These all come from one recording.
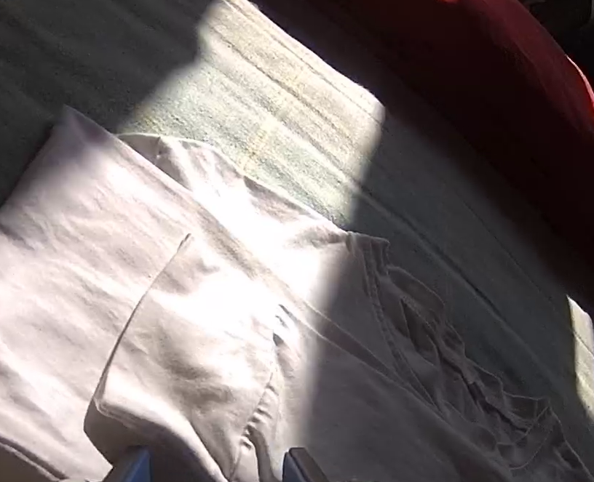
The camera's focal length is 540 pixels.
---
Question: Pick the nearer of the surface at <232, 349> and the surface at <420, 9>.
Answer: the surface at <232, 349>

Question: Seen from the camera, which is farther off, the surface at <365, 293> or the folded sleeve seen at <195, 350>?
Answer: the surface at <365, 293>

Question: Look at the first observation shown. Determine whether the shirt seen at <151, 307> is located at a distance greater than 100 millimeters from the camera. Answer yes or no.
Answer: yes

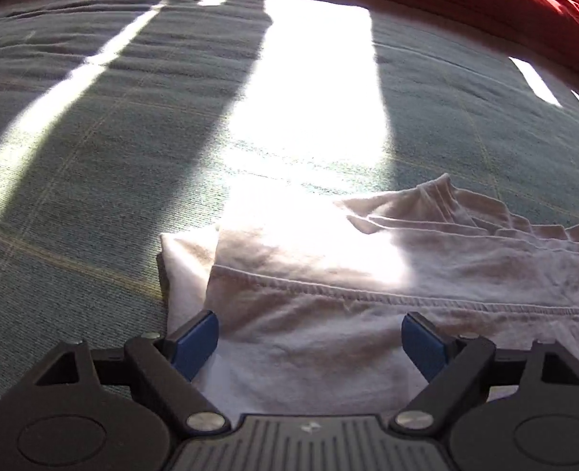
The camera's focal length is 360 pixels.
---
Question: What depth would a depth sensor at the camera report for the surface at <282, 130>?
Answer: approx. 263 millimeters

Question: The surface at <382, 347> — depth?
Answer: approx. 160 millimeters

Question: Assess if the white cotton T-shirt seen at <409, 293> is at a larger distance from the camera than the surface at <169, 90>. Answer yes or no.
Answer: no

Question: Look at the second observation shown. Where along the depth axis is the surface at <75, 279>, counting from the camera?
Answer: approx. 167 millimeters

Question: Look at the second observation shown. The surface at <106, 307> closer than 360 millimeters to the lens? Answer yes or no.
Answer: yes

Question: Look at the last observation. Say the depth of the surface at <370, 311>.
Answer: approx. 171 millimeters

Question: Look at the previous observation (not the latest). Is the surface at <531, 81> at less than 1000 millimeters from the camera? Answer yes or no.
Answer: yes

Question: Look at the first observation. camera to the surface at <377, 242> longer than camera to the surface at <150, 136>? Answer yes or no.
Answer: yes

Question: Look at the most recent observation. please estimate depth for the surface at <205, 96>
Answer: approx. 279 millimeters

